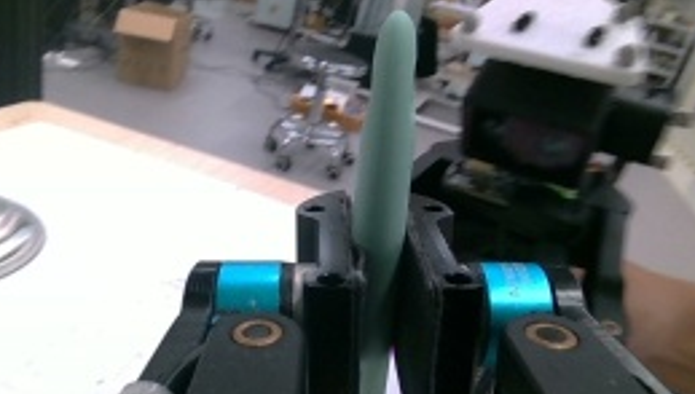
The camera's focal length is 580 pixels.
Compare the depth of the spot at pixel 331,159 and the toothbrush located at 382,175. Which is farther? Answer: the spot at pixel 331,159
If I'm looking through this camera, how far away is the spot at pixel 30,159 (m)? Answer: 0.55 meters
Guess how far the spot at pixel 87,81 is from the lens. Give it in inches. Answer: 109 inches
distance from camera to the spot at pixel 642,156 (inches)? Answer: 7 inches
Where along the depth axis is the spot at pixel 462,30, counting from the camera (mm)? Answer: 176 millimeters
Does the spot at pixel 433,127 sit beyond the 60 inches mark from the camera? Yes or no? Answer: yes
